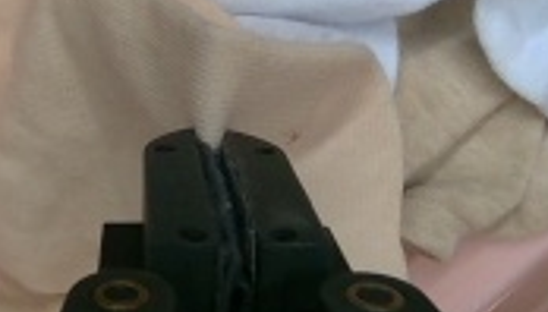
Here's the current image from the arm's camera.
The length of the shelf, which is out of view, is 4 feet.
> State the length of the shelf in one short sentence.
The shelf is 4 feet long.
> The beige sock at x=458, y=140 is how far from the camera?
Around 0.169 meters.
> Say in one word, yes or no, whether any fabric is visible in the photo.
Yes
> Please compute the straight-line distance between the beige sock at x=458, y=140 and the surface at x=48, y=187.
Around 0.096 meters.
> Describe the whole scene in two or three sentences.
A black gripper reaches in from the bottom of the view, with a fold of beige fabric at its jaw tips. More beige fabric and some white, soft-looking fabric lie behind it. A smooth pink surface shows at the lower right.
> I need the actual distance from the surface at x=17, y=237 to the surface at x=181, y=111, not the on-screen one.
Around 0.059 meters.
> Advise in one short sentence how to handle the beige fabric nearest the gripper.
Pinch a fold of it firmly and lift slowly so it doesn't slip or snag.
